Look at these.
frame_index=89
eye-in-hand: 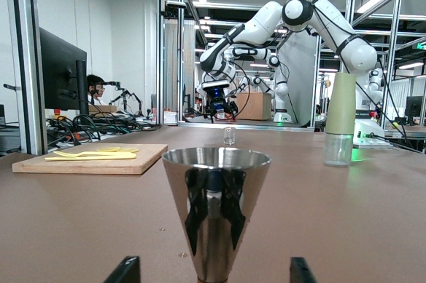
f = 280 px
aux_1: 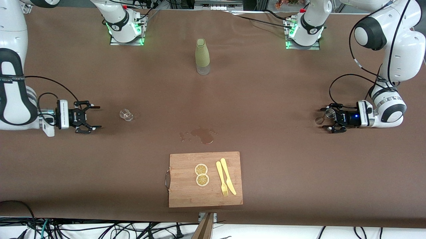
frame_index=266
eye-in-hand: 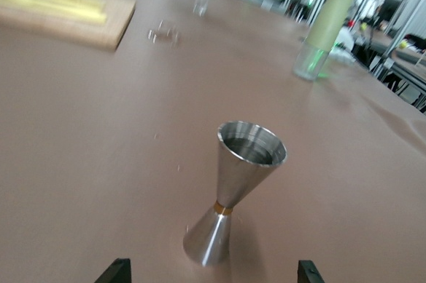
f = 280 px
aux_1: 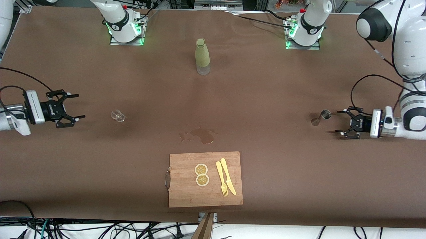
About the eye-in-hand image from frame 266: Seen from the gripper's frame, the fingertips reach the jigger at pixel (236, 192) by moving 0.012 m to the right, 0.035 m up and 0.035 m forward.
